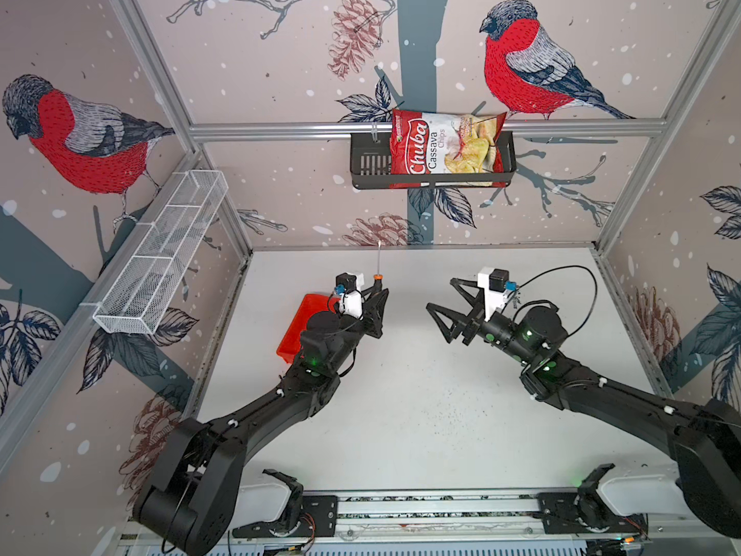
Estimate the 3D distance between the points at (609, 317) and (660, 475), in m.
0.597
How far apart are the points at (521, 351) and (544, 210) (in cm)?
67.4
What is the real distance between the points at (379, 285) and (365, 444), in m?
0.365
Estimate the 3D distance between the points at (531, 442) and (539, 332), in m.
0.385
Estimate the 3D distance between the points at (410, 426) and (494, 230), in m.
0.682
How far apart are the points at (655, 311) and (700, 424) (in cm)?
64.3
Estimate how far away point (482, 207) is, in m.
1.173
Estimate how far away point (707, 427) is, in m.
0.478
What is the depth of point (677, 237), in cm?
92.5
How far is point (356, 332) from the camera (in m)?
0.715
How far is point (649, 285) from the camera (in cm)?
104.2
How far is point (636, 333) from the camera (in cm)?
107.8
